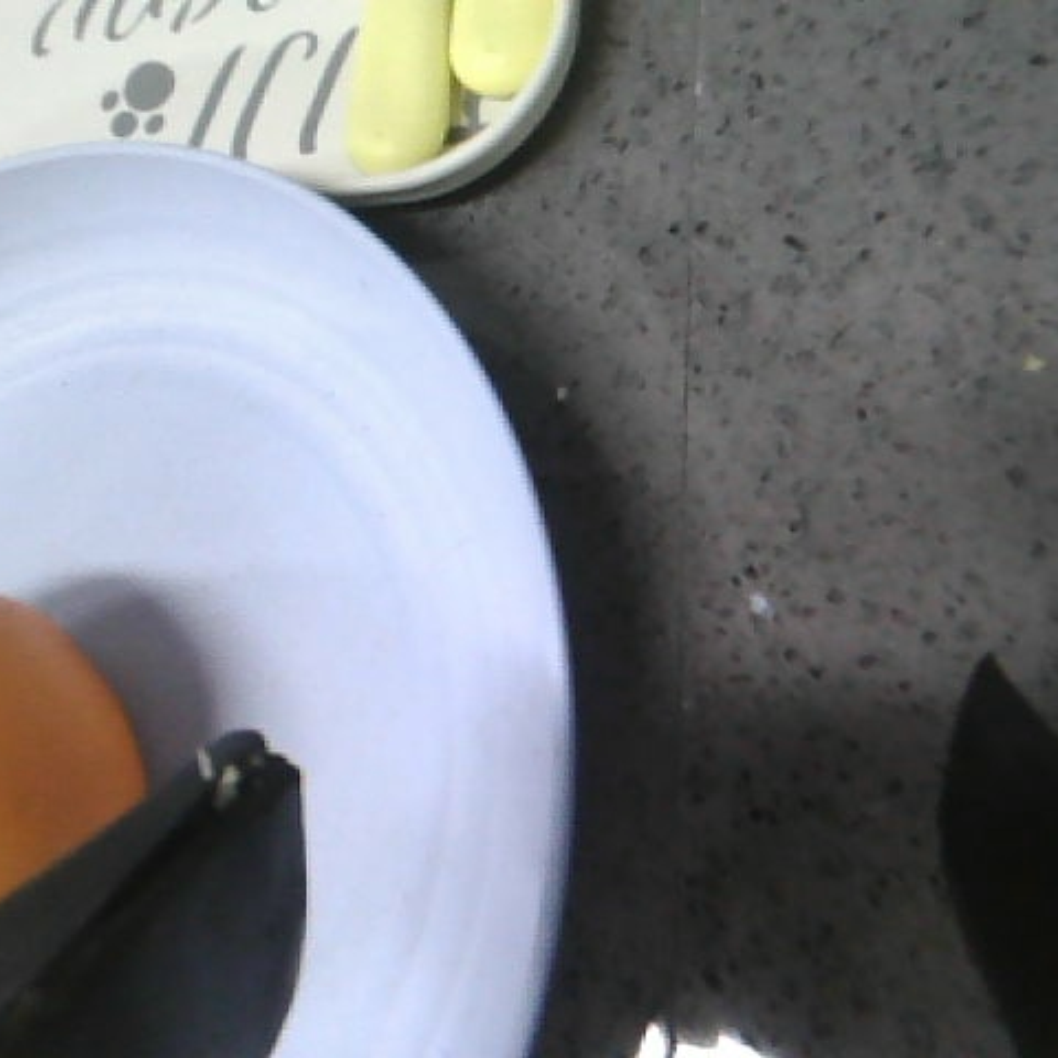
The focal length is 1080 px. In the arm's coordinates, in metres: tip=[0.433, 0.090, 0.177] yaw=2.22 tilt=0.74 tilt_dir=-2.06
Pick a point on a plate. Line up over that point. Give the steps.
Plate: at (338, 549)
Spot straight below the gripper: (749, 811)
Gap right in the image ≈ -0.071 m
Gap up in the image ≈ 0.047 m
Image right, in the arm's axes = (cos(yaw), sin(yaw)) = (cos(2.22), sin(2.22)) = (-0.605, 0.797)
Image up, in the arm's axes = (-sin(yaw), cos(yaw)) = (-0.797, -0.605)
Move = gap right · image right + gap up · image up = -0.071 · (-0.605, 0.797) + 0.047 · (-0.797, -0.605) = (0.005, -0.085) m
New position = tip + move = (0.433, 0.090) + (0.005, -0.085) = (0.438, 0.005) m
Distance to move = √(0.005² + (-0.085)²) = 0.085 m
Lined up already (within 0.02 m)? 0.085 ≥ 0.02, so no
